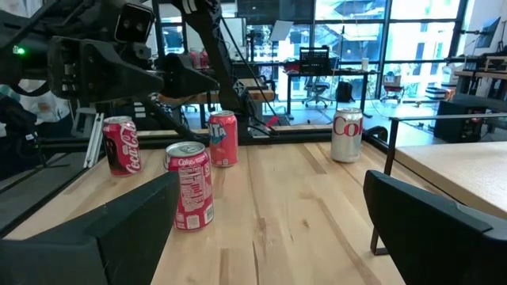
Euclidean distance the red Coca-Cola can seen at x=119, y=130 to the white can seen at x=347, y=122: 0.52 meters
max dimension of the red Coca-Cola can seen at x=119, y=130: 0.14 meters
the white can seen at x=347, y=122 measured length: 0.13 meters
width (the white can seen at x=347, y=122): 0.06 meters
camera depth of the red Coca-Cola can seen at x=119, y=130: 0.57 meters
